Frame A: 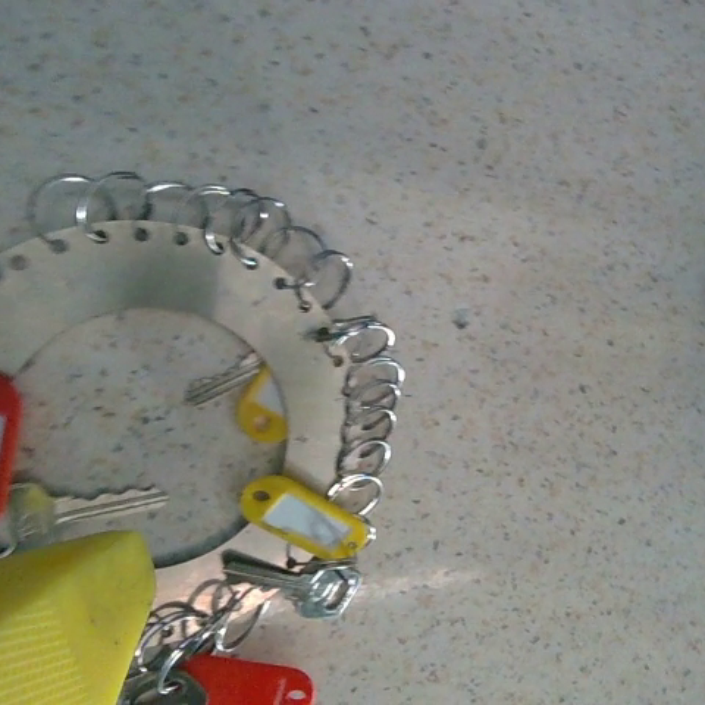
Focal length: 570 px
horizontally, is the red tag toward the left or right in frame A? left
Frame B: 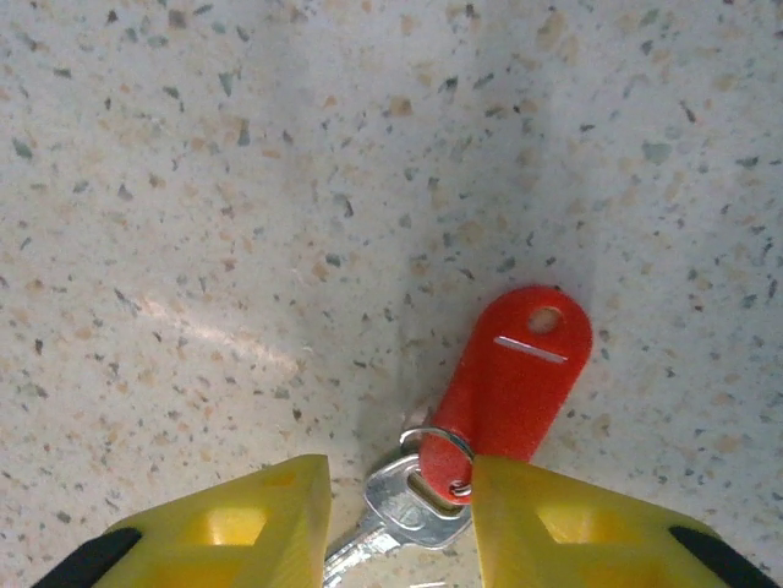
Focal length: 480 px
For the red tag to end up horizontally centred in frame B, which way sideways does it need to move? left
